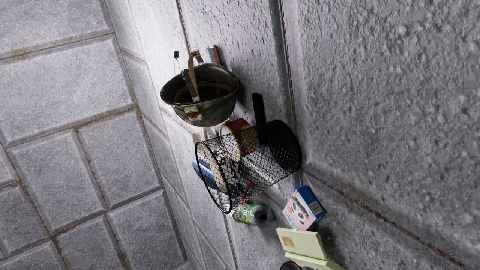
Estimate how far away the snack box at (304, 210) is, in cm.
89.3
